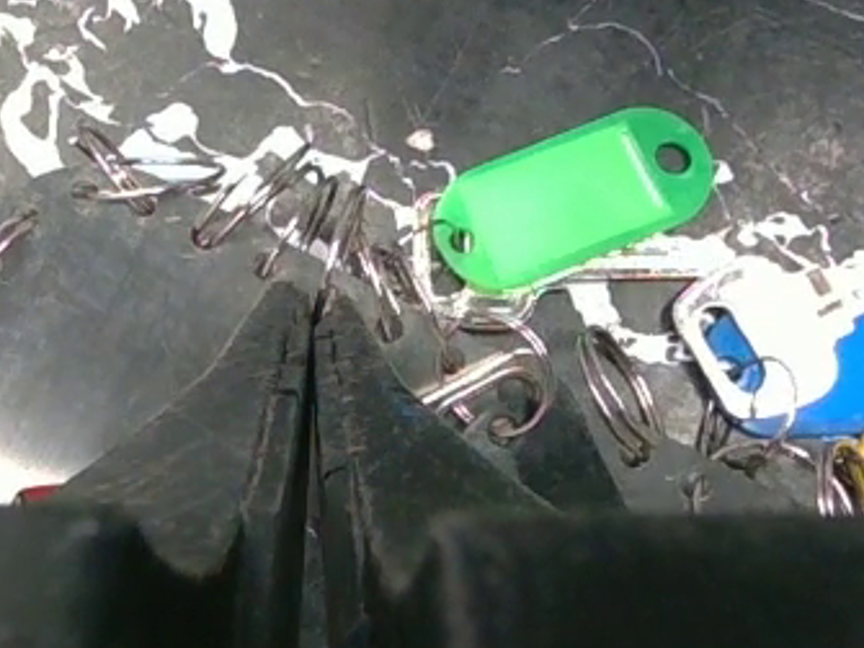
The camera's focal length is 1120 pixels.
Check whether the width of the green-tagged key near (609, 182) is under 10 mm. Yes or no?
No
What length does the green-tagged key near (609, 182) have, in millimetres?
48 mm
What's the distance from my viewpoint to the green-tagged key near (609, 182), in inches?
7.3 in
